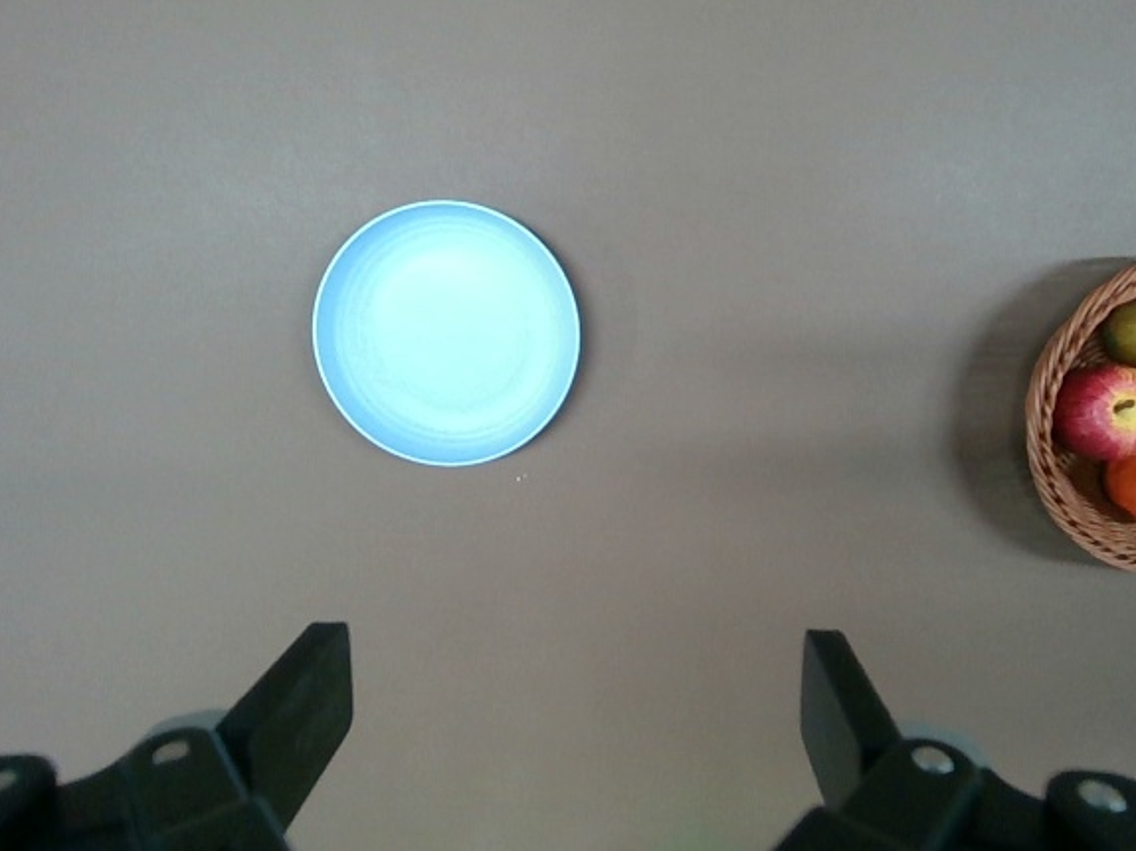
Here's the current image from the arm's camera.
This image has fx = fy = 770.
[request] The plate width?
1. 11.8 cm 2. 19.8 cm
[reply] 2.
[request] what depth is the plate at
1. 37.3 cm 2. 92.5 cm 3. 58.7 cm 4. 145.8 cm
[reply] 3.
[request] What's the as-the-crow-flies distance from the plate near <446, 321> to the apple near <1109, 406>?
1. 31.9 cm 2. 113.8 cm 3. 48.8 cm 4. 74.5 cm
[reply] 3.
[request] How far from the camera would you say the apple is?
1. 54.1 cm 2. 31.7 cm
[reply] 1.
